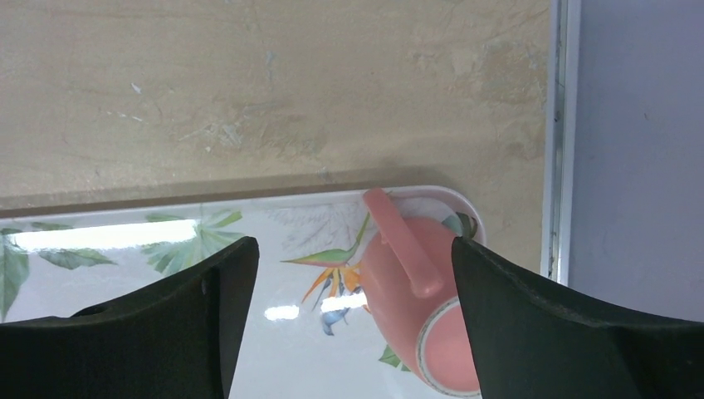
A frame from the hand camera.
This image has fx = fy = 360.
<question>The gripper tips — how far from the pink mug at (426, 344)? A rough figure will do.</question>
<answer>0.06 m</answer>
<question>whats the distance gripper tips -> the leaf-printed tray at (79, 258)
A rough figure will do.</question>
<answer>0.22 m</answer>
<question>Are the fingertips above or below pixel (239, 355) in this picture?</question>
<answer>above</answer>
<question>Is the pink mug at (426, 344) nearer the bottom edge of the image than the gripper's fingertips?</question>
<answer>yes</answer>
